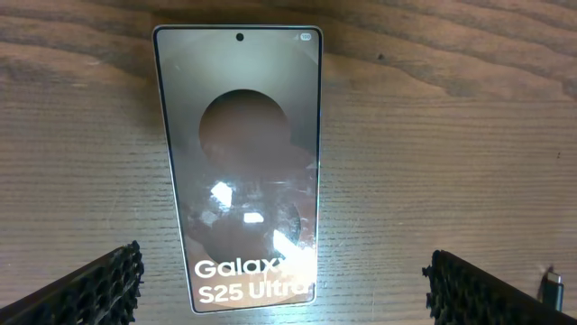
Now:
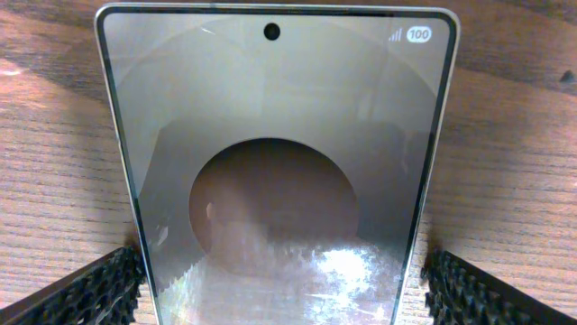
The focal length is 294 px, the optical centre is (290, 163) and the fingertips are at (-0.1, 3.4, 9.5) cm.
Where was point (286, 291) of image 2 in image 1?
[255, 182]
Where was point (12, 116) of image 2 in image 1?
[90, 89]
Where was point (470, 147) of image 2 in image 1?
[342, 94]
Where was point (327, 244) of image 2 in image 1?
[276, 148]
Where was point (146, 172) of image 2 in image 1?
[175, 113]
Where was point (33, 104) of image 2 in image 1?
[104, 81]
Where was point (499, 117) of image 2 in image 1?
[355, 78]
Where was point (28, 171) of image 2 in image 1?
[96, 123]
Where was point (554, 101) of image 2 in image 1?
[377, 69]
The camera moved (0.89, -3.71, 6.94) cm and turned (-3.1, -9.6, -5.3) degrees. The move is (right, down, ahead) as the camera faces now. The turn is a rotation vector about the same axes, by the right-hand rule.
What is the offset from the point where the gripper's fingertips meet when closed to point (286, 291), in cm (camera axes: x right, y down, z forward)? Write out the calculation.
Match in image 1: (255, 182)
Lens distortion: small
With the camera's turn undone = (255, 182) rotated by (3.1, 9.6, 5.3) degrees = (304, 165)
Shift in y = 165 - 291 = -126 px
Pixels from centre = 165 - 163 = 2 px
Depth = (focal length * move down - pixels from centre * move ahead) / shift = (294 * (-3.71) - 2 * 6.94) / (-126) = (-1090.74 - 13.88) / (-126) = -1104.62 / (-126) = 8.8 cm
Right of the camera = (x - centre x) * depth / focal length = (286 - 290) * 8.8 / 294 = -0.1 cm
Down from the camera = (y - centre y) * depth / focal length = (291 - 163) * 8.8 / 294 = 3.8 cm
From the fingertips = (right, down, depth) - fingertips = (-0.1, 3.8, 8.8) - (-0.1, 3.4, 9.5) = (0.0, 0.4, -0.7) cm
Between the fingers? yes
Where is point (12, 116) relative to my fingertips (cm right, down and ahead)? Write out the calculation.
Match in image 1: (90, 89)
Lens distortion: small
With the camera's turn undone = (90, 89) rotated by (3.1, 9.6, 5.3) degrees = (160, 65)
Shift in x = 160 - 12 = 148 px
Pixels from centre = 160 - 290 = -130 px
Depth = (focal length * move right - pixels from centre * move ahead) / shift = (294 * 0.89 - (-130) * 6.94) / 148 = (261.66 - (-902.2)) / 148 = 1163.86 / 148 = 7.9 cm
Right of the camera = (x - centre x) * depth / focal length = (12 - 290) * 7.9 / 294 = -7.5 cm
Down from the camera = (y - centre y) * depth / focal length = (116 - 163) * 7.9 / 294 = -1.3 cm
From the fingertips = (right, down, depth) - fingertips = (-7.5, -1.3, 7.9) - (-0.1, 3.4, 9.5) = (-7.4, -4.7, -1.6) cm
Between the fingers? no
